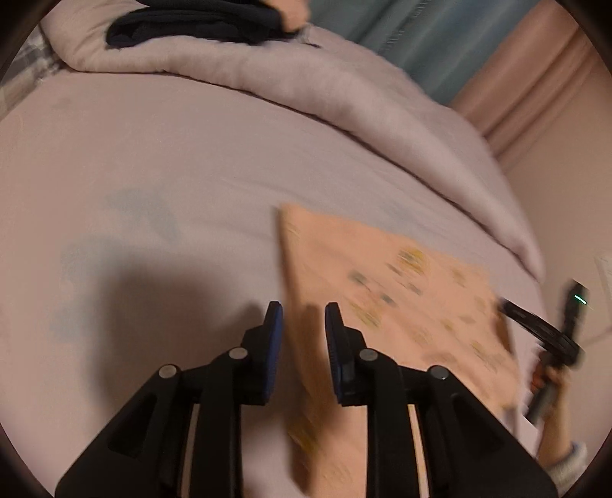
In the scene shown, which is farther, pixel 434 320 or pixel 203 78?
pixel 203 78

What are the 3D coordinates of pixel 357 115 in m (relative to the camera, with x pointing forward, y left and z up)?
(0.291, -0.073, 0.190)

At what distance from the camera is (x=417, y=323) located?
199 millimetres

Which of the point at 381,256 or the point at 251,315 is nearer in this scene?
the point at 251,315

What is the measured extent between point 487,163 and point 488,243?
567mm

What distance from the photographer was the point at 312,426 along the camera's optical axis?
119 mm

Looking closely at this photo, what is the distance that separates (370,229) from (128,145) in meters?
0.252

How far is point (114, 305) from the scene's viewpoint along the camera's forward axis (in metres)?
0.106

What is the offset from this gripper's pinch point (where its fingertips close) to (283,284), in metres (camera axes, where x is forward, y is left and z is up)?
(0.038, 0.017, 0.009)

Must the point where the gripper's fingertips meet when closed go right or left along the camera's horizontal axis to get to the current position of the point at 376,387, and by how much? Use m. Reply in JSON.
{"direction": "right", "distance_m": 0.022}

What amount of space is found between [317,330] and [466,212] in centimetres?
44.8

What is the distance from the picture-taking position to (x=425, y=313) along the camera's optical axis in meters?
0.211

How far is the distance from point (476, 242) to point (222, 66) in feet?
1.784

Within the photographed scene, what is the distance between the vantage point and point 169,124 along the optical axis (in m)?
0.191

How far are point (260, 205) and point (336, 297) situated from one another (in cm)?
9.8

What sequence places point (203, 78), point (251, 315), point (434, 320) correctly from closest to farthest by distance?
point (251, 315) < point (434, 320) < point (203, 78)

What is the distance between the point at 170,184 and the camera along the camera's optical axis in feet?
0.536

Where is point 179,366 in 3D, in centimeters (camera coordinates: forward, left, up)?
(11.0, 7.4, -6.8)

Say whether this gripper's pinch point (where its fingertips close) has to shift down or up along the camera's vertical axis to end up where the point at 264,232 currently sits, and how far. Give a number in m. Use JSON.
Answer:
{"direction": "up", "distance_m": 0.048}

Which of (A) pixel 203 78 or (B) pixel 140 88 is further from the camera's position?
(A) pixel 203 78

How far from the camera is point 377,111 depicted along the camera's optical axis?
0.958ft

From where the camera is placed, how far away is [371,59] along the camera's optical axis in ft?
1.978

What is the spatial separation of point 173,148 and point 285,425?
241 millimetres

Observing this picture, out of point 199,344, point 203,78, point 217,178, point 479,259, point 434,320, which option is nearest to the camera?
point 199,344

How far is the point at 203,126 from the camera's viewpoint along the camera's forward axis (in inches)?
8.27

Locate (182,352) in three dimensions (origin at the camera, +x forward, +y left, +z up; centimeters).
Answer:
(11.5, 7.3, -6.0)

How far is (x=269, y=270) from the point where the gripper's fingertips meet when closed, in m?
0.051
